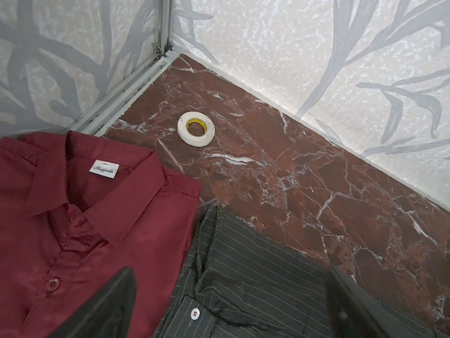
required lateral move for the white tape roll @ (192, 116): Left
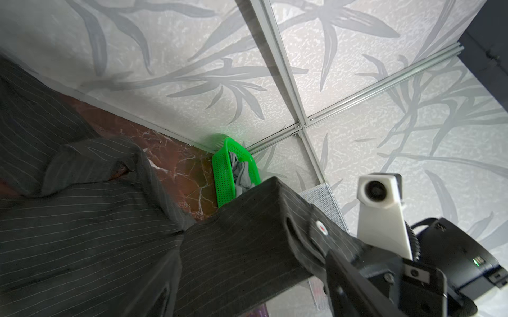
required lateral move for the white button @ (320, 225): Right
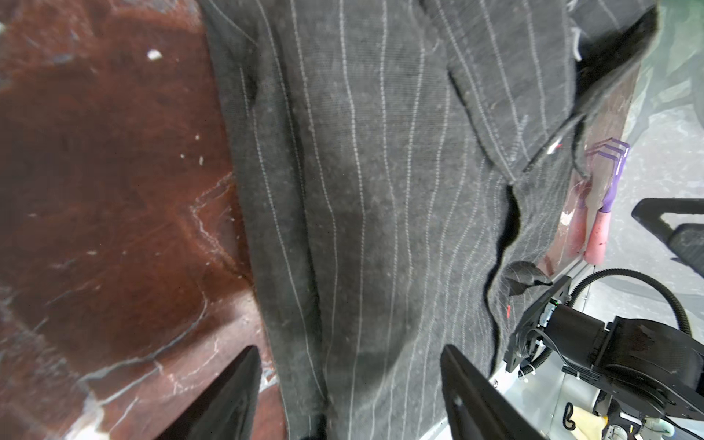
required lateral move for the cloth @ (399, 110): Right
